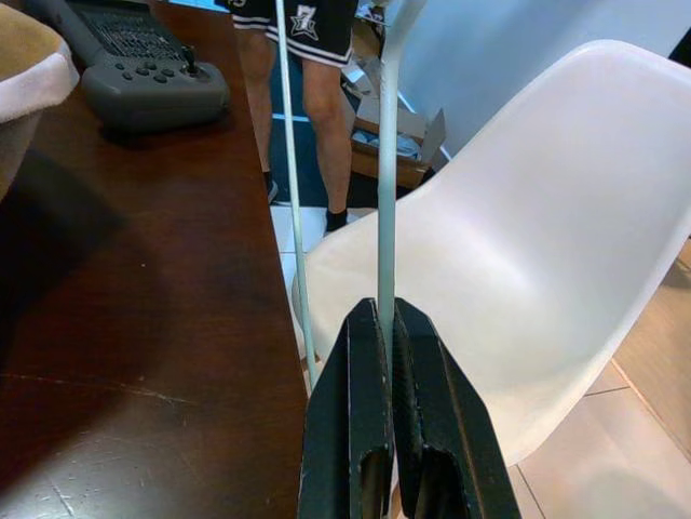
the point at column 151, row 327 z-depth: 19.8cm
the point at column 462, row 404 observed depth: 7.2cm
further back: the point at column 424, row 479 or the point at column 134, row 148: The point at column 134, row 148
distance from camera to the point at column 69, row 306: 19.3cm
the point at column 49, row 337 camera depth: 18.0cm
